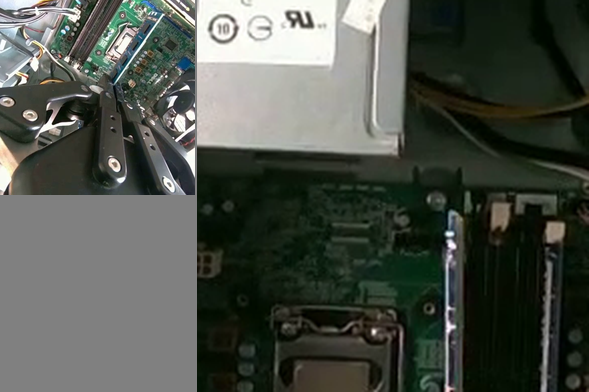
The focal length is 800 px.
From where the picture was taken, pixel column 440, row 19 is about 12.9 inches away.
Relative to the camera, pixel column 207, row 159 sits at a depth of 12.8 inches.
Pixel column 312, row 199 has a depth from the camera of 12.6 inches.
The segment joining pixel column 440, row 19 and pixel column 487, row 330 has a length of 5.0 inches.
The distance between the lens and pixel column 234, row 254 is 12.6 inches.
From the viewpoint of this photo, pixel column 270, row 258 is 12.6 inches away.
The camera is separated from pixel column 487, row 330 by 12.3 inches.
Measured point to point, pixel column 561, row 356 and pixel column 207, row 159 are 6.4 inches apart.
